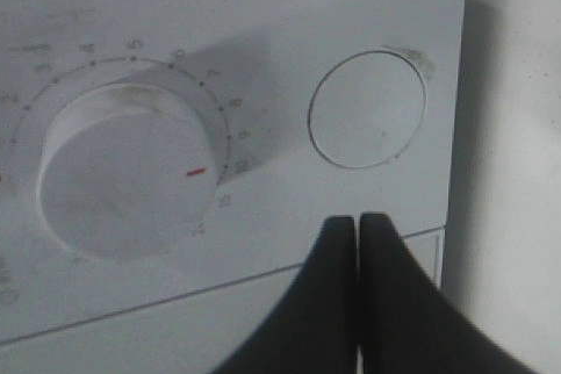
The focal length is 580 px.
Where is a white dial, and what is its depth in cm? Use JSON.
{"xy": [127, 177], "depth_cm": 12.3}
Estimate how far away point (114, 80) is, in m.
0.131
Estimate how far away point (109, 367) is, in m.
0.163
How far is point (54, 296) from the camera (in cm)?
14.7
